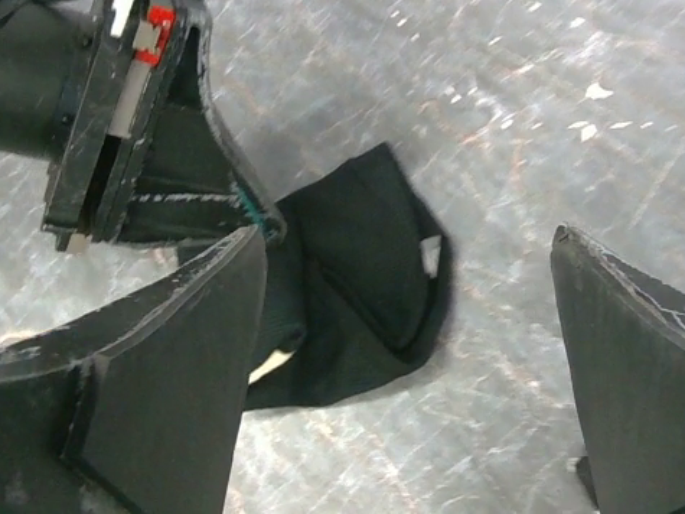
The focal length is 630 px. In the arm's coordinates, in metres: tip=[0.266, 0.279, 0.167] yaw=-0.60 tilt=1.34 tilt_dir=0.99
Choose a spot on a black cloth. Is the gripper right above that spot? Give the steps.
Black cloth: pixel (356, 301)
Spot straight below the gripper: (432, 349)
Error right in the picture: about -0.035 m
Error up in the picture: about 0.022 m
Picture right, in the arm's axes = (cos(yaw), sin(yaw)) = (cos(-0.60), sin(-0.60)) = (0.825, -0.565)
Picture up, in the arm's axes = (-sin(yaw), cos(yaw)) = (0.565, 0.825)
Move = error right * picture right + error up * picture up = -0.035 * (0.825, -0.565) + 0.022 * (0.565, 0.825) = (-0.016, 0.038) m
New position = tip + move = (0.266, 0.279) + (-0.016, 0.038) = (0.250, 0.317) m
Length of the move = sqrt((-0.016)^2 + 0.038^2) = 0.041 m
Lined up (within 0.02 m)? 0.041 >= 0.02, so no
